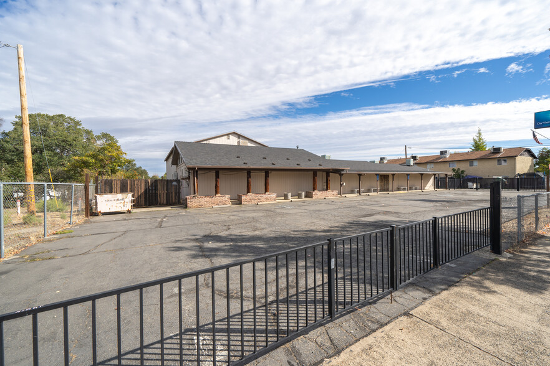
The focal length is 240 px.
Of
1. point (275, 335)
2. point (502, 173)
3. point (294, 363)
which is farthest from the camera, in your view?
point (502, 173)

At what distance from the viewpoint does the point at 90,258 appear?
6211mm

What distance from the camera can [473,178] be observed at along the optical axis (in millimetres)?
38188

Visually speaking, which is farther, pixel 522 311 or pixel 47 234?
pixel 47 234

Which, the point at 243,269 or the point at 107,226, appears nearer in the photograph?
the point at 243,269

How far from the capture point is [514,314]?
3.35m

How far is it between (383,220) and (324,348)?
9.55 meters

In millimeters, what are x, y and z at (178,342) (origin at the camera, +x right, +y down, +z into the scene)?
(-1172, 1926, 2939)

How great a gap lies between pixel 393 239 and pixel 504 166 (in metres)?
51.8

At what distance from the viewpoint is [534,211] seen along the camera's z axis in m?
7.83

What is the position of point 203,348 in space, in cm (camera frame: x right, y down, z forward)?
(-81, 189, 277)

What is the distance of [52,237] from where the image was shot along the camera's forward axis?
8445mm

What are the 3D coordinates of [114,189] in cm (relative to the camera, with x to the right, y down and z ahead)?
(-1165, 47, 1764)

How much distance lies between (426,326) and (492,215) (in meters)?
4.44

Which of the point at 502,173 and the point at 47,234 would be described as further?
the point at 502,173

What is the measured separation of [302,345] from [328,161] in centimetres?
2842

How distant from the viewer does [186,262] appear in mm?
5668

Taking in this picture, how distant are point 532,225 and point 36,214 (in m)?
21.0

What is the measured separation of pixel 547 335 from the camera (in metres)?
2.91

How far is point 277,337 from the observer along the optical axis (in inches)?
109

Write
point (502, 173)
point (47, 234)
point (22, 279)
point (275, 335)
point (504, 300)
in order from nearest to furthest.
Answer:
point (275, 335), point (504, 300), point (22, 279), point (47, 234), point (502, 173)

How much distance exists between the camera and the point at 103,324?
10.8 feet

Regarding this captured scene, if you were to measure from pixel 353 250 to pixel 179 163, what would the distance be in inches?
839
